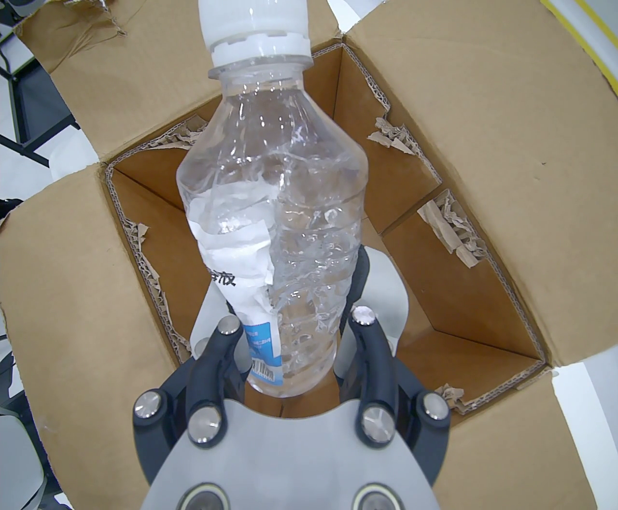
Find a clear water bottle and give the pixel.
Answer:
(274, 193)

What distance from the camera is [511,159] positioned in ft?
0.50

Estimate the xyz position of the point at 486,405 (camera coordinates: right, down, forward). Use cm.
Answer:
(13.0, 10.2, 15.3)

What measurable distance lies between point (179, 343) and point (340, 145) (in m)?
0.18

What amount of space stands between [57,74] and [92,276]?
17.0 centimetres

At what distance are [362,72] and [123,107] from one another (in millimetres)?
197

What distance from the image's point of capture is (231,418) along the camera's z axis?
0.06 meters

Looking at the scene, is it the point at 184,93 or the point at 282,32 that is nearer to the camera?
the point at 282,32

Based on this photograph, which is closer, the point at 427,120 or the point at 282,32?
the point at 282,32

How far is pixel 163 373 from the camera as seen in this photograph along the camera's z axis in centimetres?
16.5

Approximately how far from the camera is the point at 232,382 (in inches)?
3.07

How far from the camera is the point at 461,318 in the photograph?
230 mm

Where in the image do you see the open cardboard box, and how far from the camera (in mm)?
[487,146], 157 mm

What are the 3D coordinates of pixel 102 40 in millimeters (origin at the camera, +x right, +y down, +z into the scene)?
(-159, -176, 167)

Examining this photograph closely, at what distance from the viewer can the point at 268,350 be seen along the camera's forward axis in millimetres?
97

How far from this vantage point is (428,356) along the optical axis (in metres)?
0.25

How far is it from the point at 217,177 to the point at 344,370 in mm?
80

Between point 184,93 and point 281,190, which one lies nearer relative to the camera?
point 281,190

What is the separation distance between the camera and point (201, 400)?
6.4cm
